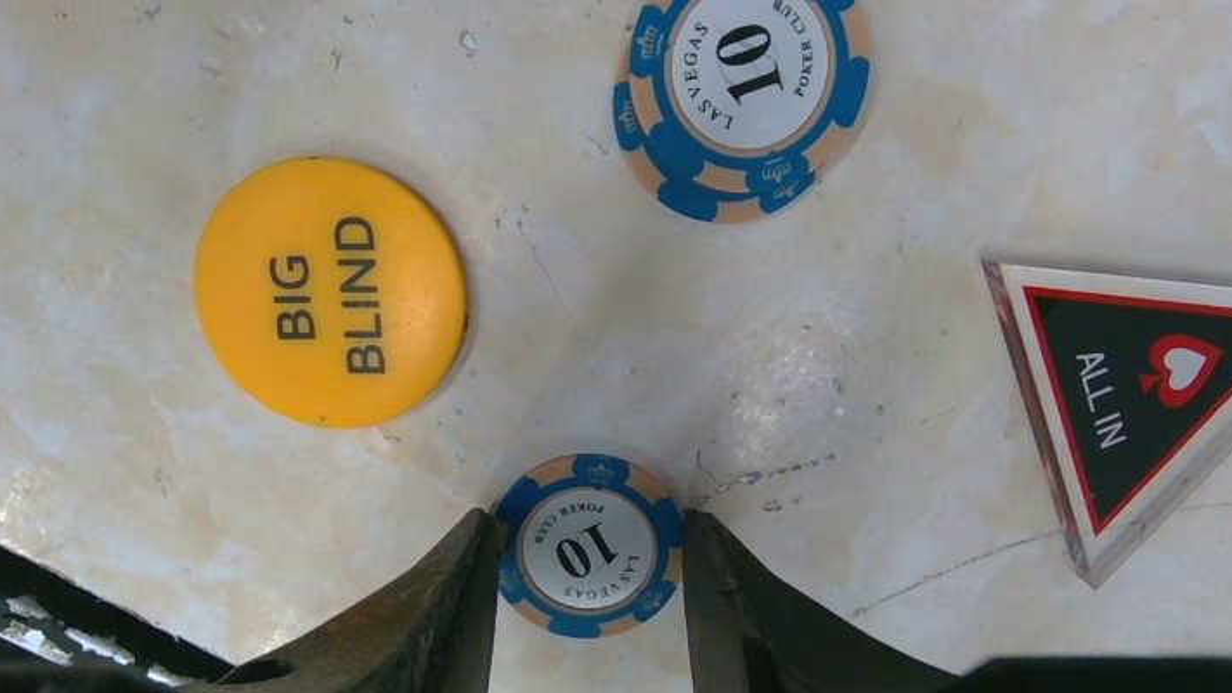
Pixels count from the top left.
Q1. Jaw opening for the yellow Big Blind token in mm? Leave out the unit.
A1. 49

